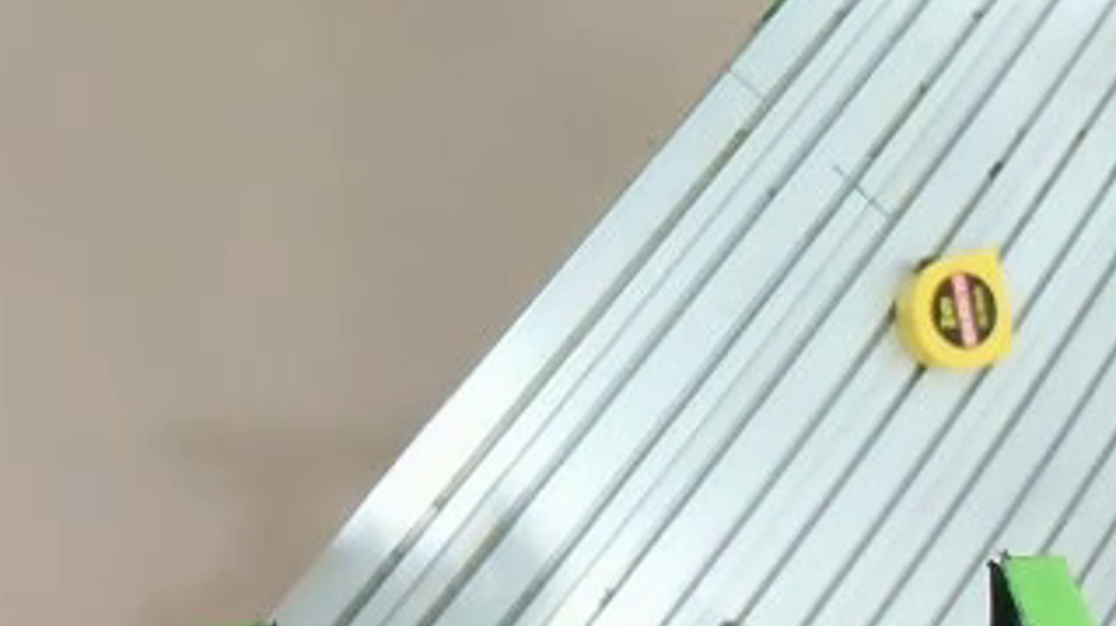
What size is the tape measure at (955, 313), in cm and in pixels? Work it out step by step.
Physical size ~ 5.7 cm
Edges: (955, 257), (955, 368)
Apparent size = 368 - 257 = 111 px
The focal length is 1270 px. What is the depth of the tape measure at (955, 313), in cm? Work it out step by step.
Depth = focal length * physical size / apparent size = 1270 * 5.7 / 111 = 65.2 cm
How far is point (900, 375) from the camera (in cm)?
64.9
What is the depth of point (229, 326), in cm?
43.1
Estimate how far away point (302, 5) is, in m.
0.451
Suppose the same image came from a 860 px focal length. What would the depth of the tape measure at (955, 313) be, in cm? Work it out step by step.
Depth = focal length * physical size / apparent size = 860 * 5.7 / 111 = 44.2 cm
